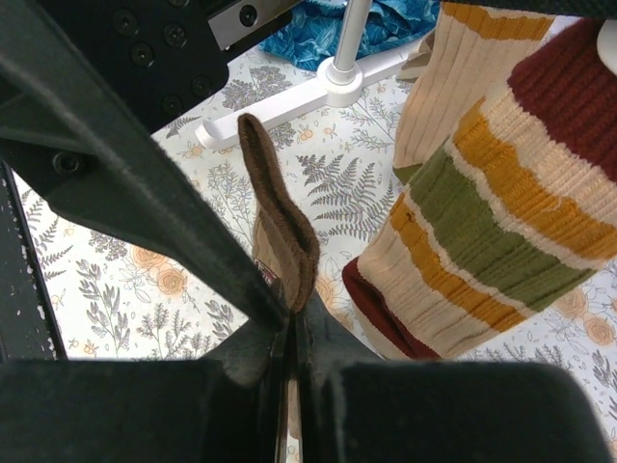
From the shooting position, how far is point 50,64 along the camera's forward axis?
0.056 metres

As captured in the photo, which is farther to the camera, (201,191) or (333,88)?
(333,88)

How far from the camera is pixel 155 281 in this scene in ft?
1.369

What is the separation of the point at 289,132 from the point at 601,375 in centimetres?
41.0

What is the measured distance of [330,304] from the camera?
1.374 ft

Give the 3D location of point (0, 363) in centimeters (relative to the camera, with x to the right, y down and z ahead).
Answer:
(-28.8, 12.3, 37.5)

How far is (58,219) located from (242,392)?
1.561ft

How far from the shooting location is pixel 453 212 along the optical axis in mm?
157

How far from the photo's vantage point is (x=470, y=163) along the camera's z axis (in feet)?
0.469

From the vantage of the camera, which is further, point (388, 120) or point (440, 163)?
point (388, 120)

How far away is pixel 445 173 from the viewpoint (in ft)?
0.505

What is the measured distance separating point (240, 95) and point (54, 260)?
0.285 m

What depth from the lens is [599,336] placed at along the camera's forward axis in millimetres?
421

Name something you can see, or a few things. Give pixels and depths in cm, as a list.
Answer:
- brown-tan sock (279,231): 11.1 cm

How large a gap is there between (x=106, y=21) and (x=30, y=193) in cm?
43.5

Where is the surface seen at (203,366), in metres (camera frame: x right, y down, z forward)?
(-0.009, 0.011, 0.034)

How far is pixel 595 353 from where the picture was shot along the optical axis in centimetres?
41.4

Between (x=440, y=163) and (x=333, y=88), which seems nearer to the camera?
(x=440, y=163)
